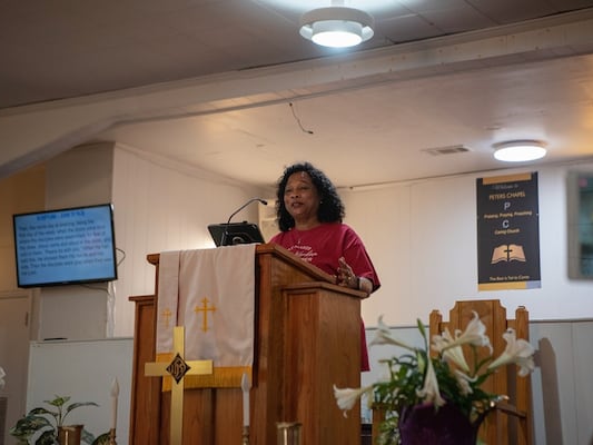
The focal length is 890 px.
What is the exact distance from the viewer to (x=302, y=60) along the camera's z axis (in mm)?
5852

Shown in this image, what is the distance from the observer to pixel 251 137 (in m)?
7.48

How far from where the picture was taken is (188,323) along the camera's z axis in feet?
10.3

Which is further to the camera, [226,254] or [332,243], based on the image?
[332,243]

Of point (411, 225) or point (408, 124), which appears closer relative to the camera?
point (408, 124)

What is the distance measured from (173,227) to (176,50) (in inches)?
113

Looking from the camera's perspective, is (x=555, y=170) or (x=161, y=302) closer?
(x=161, y=302)

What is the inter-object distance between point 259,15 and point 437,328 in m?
2.06

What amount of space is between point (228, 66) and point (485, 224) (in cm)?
355

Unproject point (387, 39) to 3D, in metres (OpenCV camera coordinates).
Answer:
(0.56, -1.12, 5.47)

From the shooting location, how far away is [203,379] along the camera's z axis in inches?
120

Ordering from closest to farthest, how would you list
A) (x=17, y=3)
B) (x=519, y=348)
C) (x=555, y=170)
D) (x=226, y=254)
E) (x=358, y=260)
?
(x=519, y=348)
(x=226, y=254)
(x=358, y=260)
(x=17, y=3)
(x=555, y=170)

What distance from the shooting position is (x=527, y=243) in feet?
27.0

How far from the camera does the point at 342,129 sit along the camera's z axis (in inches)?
285

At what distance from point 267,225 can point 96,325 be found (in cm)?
244

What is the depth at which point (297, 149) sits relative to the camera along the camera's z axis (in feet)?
25.8

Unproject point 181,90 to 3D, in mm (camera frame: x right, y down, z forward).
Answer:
(-809, -931, 6291)

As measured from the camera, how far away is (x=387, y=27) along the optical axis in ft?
17.3

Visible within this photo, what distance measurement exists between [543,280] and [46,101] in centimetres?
459

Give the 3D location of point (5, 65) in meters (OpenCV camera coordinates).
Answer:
(-1.96, -1.06, 5.98)

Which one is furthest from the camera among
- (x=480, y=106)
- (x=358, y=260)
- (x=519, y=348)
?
(x=480, y=106)

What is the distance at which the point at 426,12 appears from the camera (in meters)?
5.06

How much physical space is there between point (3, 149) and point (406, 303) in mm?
4139
